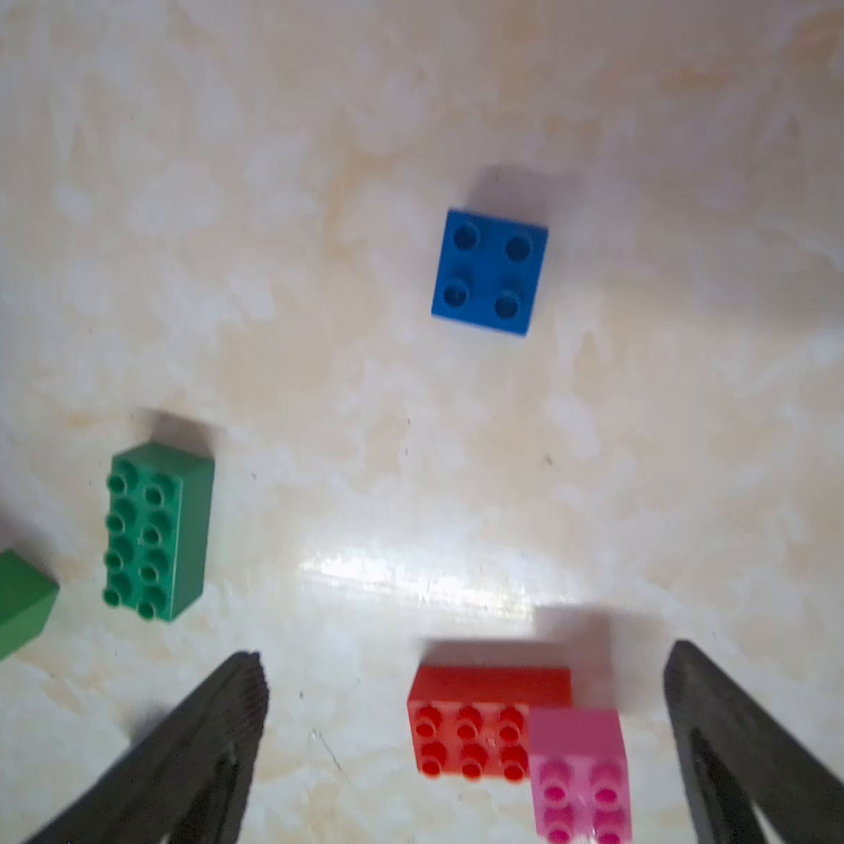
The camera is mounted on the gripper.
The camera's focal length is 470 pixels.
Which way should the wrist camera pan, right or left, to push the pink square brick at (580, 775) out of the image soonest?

Left

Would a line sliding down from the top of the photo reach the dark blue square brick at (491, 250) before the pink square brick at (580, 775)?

Yes

